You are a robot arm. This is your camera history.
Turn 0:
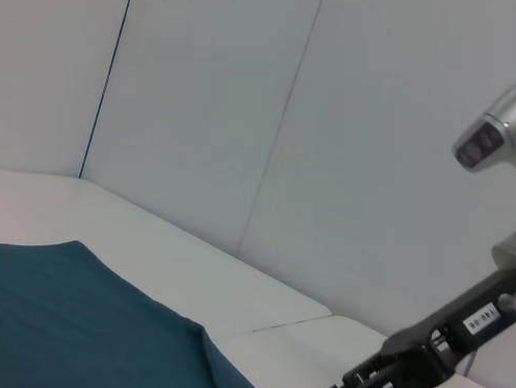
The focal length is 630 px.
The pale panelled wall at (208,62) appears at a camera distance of 105.8 cm.
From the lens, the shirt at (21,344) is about 49.4 cm away.
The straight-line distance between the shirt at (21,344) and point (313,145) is 56.0 cm.
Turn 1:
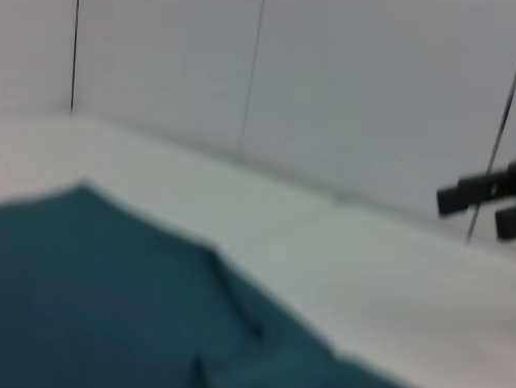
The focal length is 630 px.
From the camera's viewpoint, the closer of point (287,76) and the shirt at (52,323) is the shirt at (52,323).
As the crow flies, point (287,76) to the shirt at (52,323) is 58.9 cm.
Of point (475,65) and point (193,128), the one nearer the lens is point (475,65).
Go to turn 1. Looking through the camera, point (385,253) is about 72.0 cm away.
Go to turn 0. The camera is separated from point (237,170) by 101.4 cm.
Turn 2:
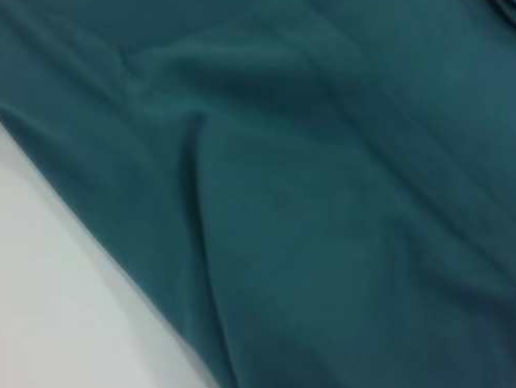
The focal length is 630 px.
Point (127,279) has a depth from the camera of 22.2 cm.
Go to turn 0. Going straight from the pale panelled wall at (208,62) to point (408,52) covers 34.0 cm.
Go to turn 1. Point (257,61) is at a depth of 98.5 cm.
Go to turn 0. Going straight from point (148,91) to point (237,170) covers 24.2 cm.
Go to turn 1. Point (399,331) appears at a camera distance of 56.9 cm.
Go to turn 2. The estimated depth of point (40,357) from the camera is 20.7 cm.
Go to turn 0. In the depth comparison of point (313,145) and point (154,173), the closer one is point (313,145).
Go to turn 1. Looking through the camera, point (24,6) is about 104.4 cm away.
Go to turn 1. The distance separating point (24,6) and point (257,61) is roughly 40.8 cm.
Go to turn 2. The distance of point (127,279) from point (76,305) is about 1.9 cm.
